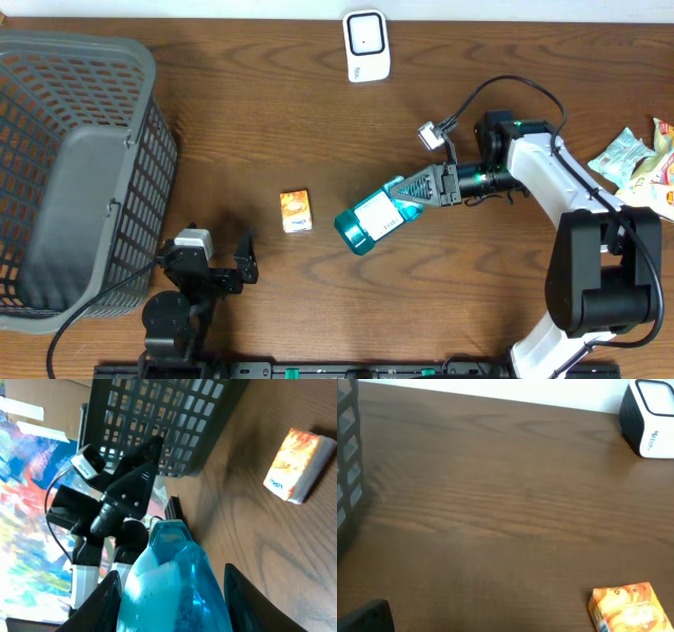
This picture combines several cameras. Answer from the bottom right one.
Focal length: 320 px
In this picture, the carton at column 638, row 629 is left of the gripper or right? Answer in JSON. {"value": "right"}
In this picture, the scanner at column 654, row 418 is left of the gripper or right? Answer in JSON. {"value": "right"}
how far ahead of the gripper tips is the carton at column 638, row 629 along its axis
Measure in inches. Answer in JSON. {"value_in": 4.2}
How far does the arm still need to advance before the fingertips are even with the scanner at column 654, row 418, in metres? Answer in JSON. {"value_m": 0.402}
